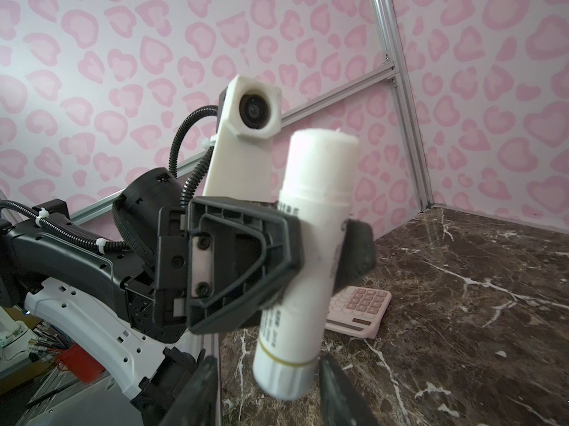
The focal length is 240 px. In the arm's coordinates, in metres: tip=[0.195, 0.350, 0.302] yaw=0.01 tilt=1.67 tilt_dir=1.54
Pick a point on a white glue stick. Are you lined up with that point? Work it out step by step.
White glue stick: at (308, 258)
Spot straight below the gripper: (264, 350)
Gap right in the image ≈ 0.029 m
Gap up in the image ≈ -0.003 m
Image right, in the arm's axes = (cos(yaw), sin(yaw)) = (cos(0.01), sin(0.01)) = (1.000, 0.010)
Image up, in the arm's axes = (-sin(yaw), cos(yaw)) = (-0.010, 1.000)
Move = gap right · image right + gap up · image up = 0.029 · (1.000, 0.010) + (-0.003) · (-0.010, 1.000) = (0.029, -0.003) m
New position = tip + move = (0.195, 0.350) + (0.029, -0.003) = (0.224, 0.347) m
Length of the move = √(0.029² + (-0.003)²) = 0.029 m
Lined up (within 0.02 m)? 0.029 ≥ 0.02, so no
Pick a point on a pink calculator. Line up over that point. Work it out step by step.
Pink calculator: at (360, 306)
Spot straight below the gripper: (264, 350)
Gap right in the image ≈ 0.074 m
Gap up in the image ≈ 0.308 m
Image right, in the arm's axes = (cos(yaw), sin(yaw)) = (cos(0.01), sin(0.01)) = (1.000, 0.010)
Image up, in the arm's axes = (-sin(yaw), cos(yaw)) = (-0.010, 1.000)
Move = gap right · image right + gap up · image up = 0.074 · (1.000, 0.010) + 0.308 · (-0.010, 1.000) = (0.071, 0.309) m
New position = tip + move = (0.195, 0.350) + (0.071, 0.309) = (0.266, 0.659) m
Length of the move = √(0.071² + 0.309²) = 0.317 m
Lined up already (within 0.02 m)? 0.317 ≥ 0.02, so no
